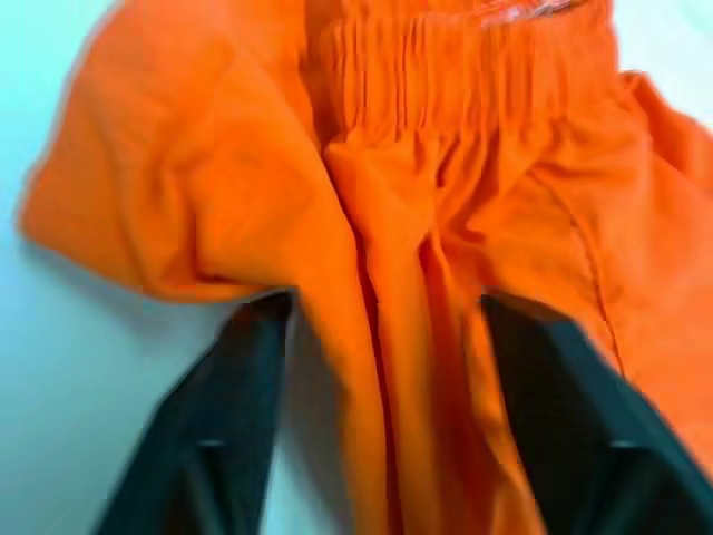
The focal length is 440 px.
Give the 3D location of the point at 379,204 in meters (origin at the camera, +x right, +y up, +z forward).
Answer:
(0.006, 0.014, 0.102)

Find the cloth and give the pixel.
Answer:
(400, 202)

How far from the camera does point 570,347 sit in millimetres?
72

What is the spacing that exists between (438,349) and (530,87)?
0.080 m

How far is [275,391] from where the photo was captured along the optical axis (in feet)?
0.263

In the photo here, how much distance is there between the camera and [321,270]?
0.280 ft

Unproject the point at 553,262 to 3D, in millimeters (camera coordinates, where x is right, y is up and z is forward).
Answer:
(54, 1, 117)

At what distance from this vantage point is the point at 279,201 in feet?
0.289

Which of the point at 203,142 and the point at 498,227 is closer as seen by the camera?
the point at 203,142

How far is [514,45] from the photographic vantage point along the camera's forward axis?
123mm

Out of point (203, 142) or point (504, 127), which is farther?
point (504, 127)

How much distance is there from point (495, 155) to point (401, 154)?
0.029 m

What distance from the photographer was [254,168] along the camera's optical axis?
89 millimetres

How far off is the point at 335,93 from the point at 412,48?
0.080 ft

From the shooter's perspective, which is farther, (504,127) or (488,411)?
(504,127)

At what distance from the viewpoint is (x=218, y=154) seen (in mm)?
88

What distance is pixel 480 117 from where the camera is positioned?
0.406 ft

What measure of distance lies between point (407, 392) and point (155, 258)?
57mm
